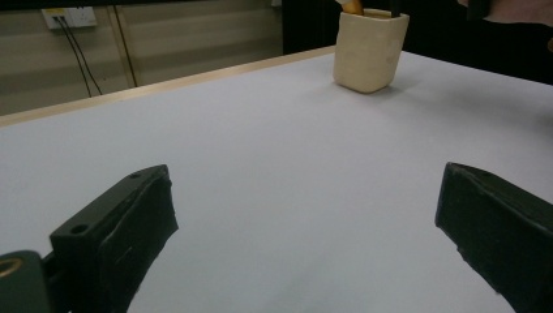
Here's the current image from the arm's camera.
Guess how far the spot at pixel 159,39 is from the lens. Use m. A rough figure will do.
Depth: 1.42m.
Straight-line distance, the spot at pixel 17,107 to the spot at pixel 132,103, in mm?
Just about 1150mm.
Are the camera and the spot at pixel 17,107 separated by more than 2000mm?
no
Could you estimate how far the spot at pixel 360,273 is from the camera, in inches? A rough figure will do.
It's 7in away.
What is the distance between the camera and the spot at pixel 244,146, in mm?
312mm or so.
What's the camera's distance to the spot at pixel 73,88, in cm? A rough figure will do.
Depth: 125cm.
